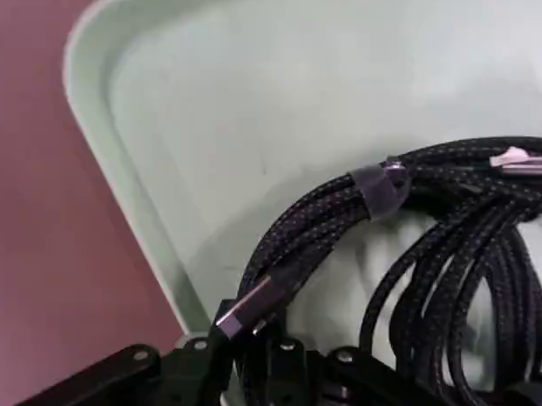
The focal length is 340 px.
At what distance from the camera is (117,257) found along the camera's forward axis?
6.59 inches

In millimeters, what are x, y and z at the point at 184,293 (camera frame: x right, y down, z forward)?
(-43, 44, 167)

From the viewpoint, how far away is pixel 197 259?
0.553ft

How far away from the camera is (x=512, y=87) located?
0.157 meters

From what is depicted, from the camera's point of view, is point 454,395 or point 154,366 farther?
point 454,395

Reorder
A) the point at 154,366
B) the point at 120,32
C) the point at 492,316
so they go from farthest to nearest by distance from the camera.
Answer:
the point at 492,316 → the point at 120,32 → the point at 154,366

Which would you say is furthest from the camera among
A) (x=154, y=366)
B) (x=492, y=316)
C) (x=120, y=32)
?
(x=492, y=316)

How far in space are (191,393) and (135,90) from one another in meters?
0.127

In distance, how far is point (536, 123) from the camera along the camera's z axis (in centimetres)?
16.1

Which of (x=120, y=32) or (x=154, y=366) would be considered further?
(x=120, y=32)

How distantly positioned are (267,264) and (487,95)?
12.8 centimetres

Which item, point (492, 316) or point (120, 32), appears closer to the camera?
point (120, 32)

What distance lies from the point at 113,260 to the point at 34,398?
0.087 metres

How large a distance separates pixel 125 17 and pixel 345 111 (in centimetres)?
10.2

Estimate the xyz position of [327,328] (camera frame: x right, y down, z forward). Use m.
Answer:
(0.029, 0.065, 0.175)

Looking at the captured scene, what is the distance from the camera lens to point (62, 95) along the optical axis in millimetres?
152

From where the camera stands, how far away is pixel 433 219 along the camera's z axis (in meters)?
0.164

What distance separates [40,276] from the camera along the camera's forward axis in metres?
0.168

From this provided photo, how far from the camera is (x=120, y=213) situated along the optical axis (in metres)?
0.163

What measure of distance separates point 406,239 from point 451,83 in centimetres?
7.5

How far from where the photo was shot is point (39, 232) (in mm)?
164

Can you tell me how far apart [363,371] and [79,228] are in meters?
0.142

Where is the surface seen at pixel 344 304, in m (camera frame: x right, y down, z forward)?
(0.037, 0.052, 0.172)
